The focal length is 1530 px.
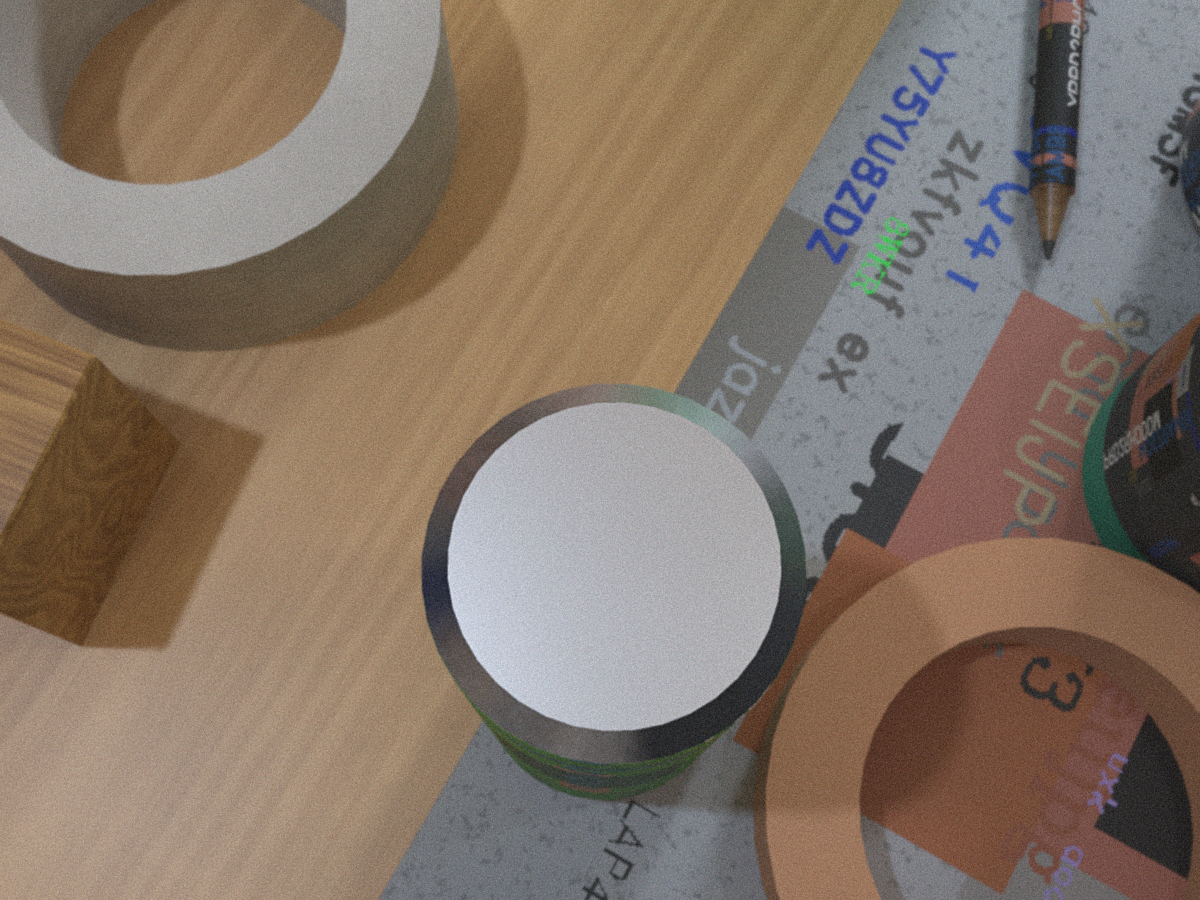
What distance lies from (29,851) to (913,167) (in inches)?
9.97

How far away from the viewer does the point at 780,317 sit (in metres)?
0.358

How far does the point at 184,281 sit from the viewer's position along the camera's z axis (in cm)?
31.2

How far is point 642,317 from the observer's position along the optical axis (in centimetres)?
35.7

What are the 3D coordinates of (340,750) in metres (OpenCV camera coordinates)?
(-0.056, 0.065, 0.331)

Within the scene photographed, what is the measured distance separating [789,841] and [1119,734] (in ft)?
0.272

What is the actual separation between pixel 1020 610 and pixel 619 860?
0.099m

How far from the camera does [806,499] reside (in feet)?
1.137

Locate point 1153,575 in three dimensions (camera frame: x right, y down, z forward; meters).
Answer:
(0.115, 0.026, 0.318)

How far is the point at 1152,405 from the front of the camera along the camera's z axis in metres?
0.306

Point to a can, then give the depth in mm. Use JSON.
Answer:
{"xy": [612, 584], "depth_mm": 205}

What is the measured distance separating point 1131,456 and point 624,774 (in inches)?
5.75

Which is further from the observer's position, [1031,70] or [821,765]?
[1031,70]

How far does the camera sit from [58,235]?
0.310m

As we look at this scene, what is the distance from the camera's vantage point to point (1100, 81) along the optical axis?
374 millimetres

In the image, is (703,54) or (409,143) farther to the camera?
(703,54)

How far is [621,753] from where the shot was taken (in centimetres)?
20.2

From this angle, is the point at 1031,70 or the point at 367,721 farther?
the point at 1031,70
